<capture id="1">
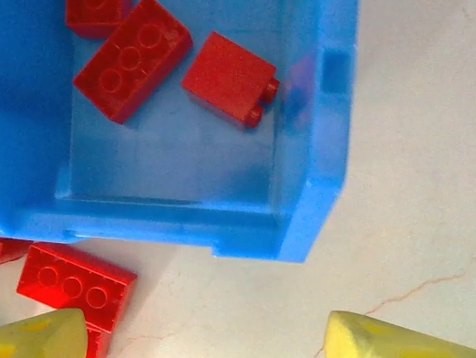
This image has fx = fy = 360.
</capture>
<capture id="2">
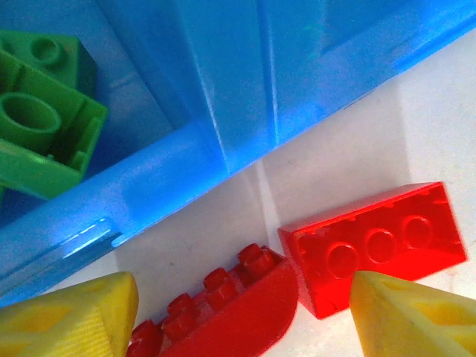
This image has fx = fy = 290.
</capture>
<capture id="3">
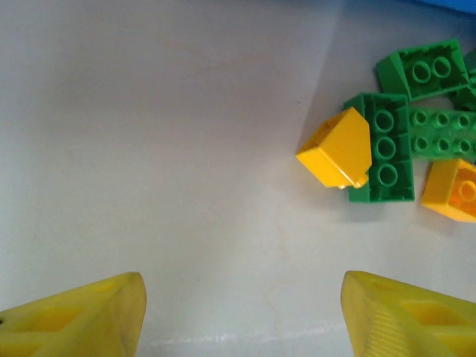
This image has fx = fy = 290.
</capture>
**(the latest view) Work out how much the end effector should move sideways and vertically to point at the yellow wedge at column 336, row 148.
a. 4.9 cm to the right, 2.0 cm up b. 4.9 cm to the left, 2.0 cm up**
a. 4.9 cm to the right, 2.0 cm up

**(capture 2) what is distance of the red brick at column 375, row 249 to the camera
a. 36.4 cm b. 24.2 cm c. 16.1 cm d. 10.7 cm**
d. 10.7 cm

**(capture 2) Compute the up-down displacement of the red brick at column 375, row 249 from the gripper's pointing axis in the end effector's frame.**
0.2 cm up

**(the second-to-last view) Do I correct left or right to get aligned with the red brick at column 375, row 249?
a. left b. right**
b. right

